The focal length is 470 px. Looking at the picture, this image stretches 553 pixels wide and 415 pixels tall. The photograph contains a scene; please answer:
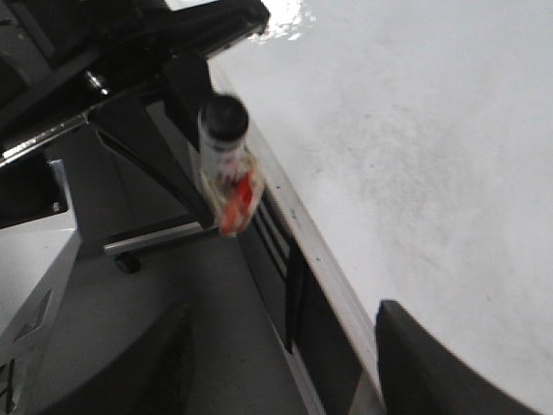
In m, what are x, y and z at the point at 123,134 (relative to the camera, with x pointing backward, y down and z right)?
(-0.203, -0.031, -0.065)

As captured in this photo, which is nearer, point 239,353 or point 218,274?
point 239,353

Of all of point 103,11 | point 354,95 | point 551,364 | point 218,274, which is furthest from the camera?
point 218,274

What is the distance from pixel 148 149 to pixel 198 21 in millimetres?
73

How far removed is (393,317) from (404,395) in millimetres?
17

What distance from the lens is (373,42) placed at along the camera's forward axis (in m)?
0.358

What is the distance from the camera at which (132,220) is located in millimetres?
1377

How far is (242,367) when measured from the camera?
1134mm

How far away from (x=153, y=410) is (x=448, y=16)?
31.2 centimetres

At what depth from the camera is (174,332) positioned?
0.095m

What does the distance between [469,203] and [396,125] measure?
8.0 centimetres

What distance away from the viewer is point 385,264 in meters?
0.303

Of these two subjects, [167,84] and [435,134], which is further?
[435,134]

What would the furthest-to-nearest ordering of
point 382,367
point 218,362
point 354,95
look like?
point 218,362 > point 354,95 > point 382,367

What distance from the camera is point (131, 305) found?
49.65 inches

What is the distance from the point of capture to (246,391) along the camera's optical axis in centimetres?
109.9

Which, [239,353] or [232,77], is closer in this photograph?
[232,77]

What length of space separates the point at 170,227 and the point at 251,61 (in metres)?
0.906

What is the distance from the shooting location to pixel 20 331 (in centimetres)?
48.0

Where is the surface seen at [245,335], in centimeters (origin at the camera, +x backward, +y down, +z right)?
(-118.3, 31.8, -7.8)

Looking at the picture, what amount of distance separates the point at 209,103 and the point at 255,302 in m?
1.117

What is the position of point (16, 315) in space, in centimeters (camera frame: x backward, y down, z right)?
(-46.6, 10.4, -25.0)

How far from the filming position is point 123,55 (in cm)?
21.2
